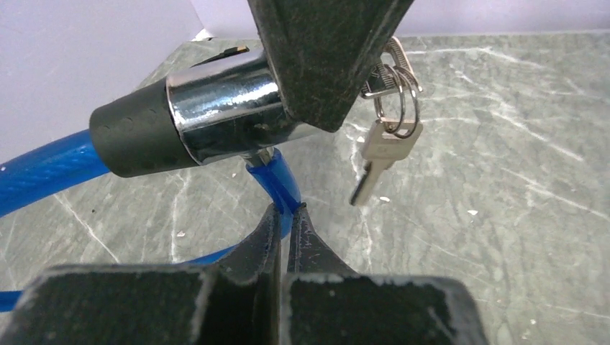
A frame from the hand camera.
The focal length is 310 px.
Depth reading at point x=370, y=48?
Options: 6.3 centimetres | 9.7 centimetres
Answer: 6.3 centimetres
Depth reading at point x=534, y=37?
Options: 17.1 centimetres | 8.3 centimetres | 35.2 centimetres | 4.0 centimetres
Answer: 35.2 centimetres
Depth reading at point x=416, y=153?
Options: 41.2 centimetres | 28.6 centimetres
Answer: 28.6 centimetres
Depth reading at point x=49, y=239?
Options: 10.2 centimetres | 5.7 centimetres | 32.6 centimetres | 18.2 centimetres
Answer: 32.6 centimetres
Depth reading at point x=570, y=77?
Options: 30.2 centimetres | 65.0 centimetres | 14.1 centimetres | 139.7 centimetres
Answer: 30.2 centimetres
Depth reading at point x=260, y=103?
Options: 12.9 centimetres | 4.0 centimetres | 2.3 centimetres | 7.2 centimetres
Answer: 7.2 centimetres
